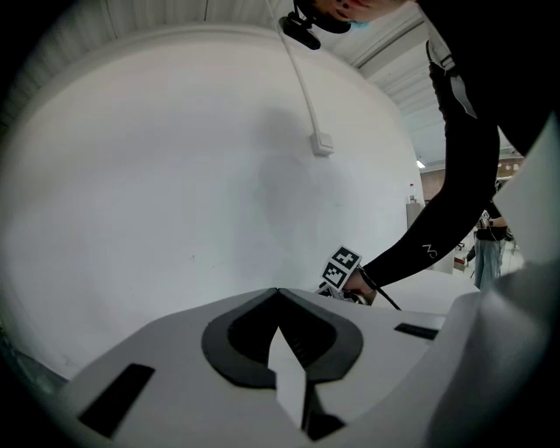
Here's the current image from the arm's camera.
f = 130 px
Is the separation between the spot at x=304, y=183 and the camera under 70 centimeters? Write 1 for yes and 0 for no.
1
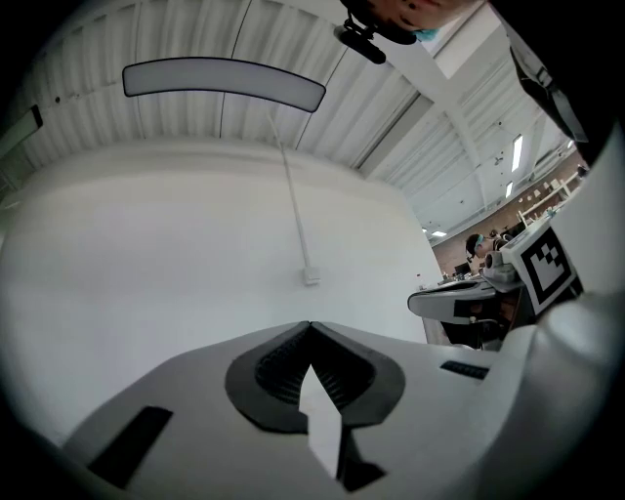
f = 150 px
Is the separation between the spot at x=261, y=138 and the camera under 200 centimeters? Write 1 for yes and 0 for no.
1
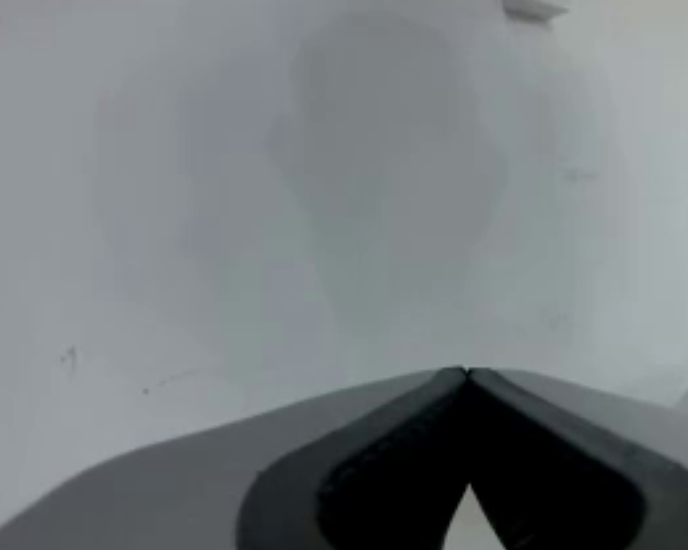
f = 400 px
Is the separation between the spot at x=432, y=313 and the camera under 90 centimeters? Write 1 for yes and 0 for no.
1
